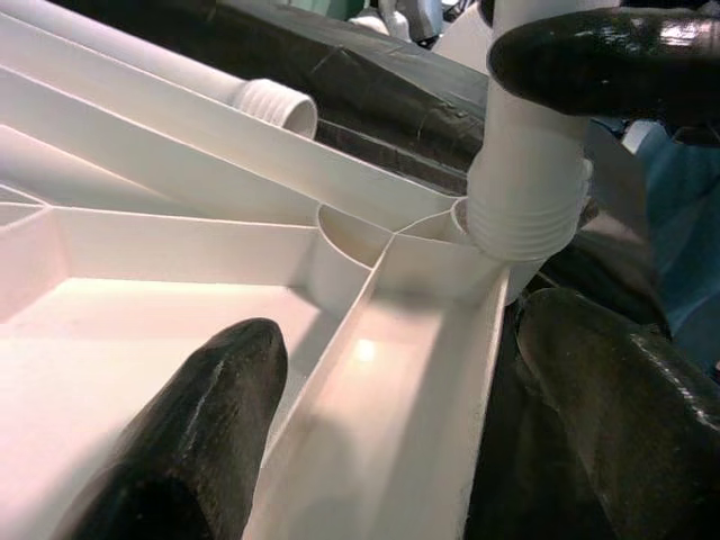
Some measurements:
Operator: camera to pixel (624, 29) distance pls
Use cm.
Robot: I'd estimate 11.4 centimeters.
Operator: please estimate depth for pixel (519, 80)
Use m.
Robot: Estimated at 0.127 meters.
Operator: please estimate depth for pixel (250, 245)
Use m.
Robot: About 0.184 meters from the camera.
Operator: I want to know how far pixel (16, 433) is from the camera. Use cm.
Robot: About 11.9 centimeters.
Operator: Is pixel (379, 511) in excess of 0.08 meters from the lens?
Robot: yes
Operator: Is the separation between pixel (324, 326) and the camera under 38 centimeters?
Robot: yes
